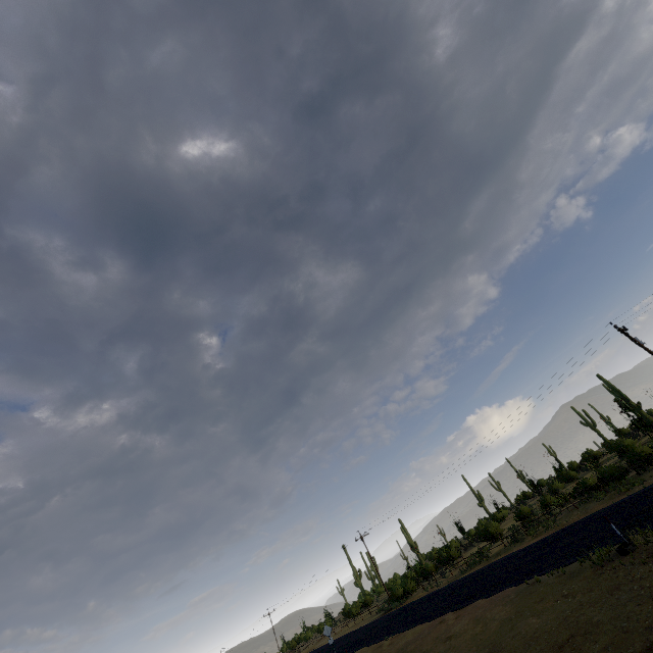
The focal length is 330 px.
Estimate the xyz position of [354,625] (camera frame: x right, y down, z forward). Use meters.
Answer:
(3.87, 41.30, 45.03)

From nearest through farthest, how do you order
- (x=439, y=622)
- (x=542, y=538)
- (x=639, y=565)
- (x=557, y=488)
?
(x=639, y=565)
(x=439, y=622)
(x=542, y=538)
(x=557, y=488)

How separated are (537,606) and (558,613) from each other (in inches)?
74.5

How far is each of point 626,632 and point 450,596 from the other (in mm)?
19780

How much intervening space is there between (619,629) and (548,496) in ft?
98.7

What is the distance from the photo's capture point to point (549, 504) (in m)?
32.3

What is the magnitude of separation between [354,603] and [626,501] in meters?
62.2

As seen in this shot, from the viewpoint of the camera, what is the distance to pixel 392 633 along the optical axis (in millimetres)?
24438

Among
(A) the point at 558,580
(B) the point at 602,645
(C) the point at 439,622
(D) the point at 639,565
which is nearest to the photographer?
(B) the point at 602,645

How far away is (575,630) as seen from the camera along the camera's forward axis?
982 cm

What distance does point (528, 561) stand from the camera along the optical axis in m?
19.6

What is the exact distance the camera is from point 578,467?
172 feet

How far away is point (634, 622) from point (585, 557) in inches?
285

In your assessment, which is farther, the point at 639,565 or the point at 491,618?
the point at 491,618

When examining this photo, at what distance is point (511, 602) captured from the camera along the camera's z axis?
15.1 meters

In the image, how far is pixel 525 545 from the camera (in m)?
24.9

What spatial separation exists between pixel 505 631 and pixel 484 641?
105 cm

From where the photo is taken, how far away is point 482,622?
15070 millimetres

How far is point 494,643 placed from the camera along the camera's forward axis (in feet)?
40.8

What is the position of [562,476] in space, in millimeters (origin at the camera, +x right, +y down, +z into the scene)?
(32261, 20555, 44594)

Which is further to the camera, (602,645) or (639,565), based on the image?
(639,565)

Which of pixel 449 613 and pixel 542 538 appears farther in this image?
pixel 542 538

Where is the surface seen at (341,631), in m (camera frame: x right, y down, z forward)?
(2.22, 45.80, 49.09)
